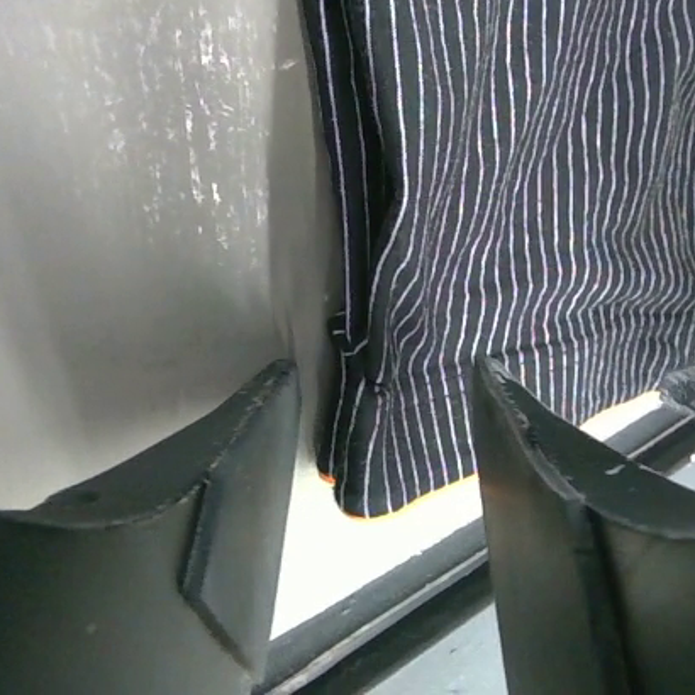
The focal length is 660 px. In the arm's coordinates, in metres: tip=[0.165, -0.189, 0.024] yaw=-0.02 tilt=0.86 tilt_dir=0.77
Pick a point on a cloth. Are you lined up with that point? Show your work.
Cloth: at (533, 50)
Going straight down, the gripper lands at: (373, 369)
Error right in the picture: about 0.051 m
Error up in the picture: about 0.070 m
Picture right, in the arm's axes = (cos(yaw), sin(yaw)) = (cos(-0.02), sin(-0.02)) = (1.000, -0.020)
Picture up, in the arm's axes = (-sin(yaw), cos(yaw)) = (0.020, 1.000)
Move = error right * picture right + error up * picture up = 0.051 * (1.000, -0.020) + 0.070 * (0.020, 1.000) = (0.052, 0.069) m
Target = tip + move = (0.165, -0.189) + (0.052, 0.069) = (0.217, -0.120) m
Distance to move = sqrt(0.052^2 + 0.069^2) = 0.086 m
Lined up (within 0.02 m)? 0.086 >= 0.02, so no
